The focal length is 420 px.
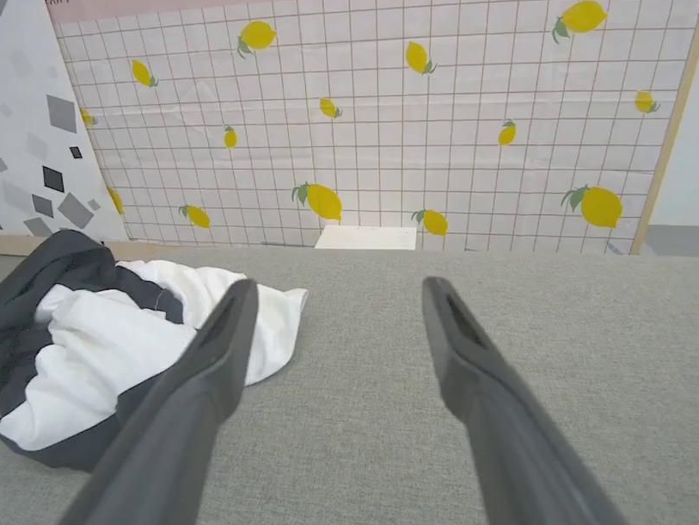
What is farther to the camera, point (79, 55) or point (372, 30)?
point (79, 55)

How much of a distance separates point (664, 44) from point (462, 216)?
18.44 inches

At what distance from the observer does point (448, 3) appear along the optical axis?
30.42 inches

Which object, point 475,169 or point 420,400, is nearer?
point 420,400

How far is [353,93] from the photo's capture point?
0.88m

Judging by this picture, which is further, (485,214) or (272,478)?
(485,214)

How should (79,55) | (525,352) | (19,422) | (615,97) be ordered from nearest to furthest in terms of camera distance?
(19,422) → (525,352) → (615,97) → (79,55)

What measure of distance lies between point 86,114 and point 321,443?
107.5 cm

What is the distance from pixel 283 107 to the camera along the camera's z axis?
912 millimetres

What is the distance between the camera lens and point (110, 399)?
239mm

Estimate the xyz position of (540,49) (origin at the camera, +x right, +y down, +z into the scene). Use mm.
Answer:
(349, -392, 789)

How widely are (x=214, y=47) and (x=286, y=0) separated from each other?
0.18 meters

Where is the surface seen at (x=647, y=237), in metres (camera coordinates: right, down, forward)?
(0.774, -0.064, 1.133)

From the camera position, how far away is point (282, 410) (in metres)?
0.28

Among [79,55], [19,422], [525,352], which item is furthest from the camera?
[79,55]

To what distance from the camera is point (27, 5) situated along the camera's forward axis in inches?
33.98

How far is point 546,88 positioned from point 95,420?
0.89 metres

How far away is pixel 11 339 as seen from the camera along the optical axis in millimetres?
286

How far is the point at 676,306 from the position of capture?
14.16 inches

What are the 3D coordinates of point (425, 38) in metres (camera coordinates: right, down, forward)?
(0.142, -0.426, 0.807)

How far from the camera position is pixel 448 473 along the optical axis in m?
0.23

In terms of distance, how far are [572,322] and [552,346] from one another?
0.131 ft

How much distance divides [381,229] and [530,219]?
33.0cm
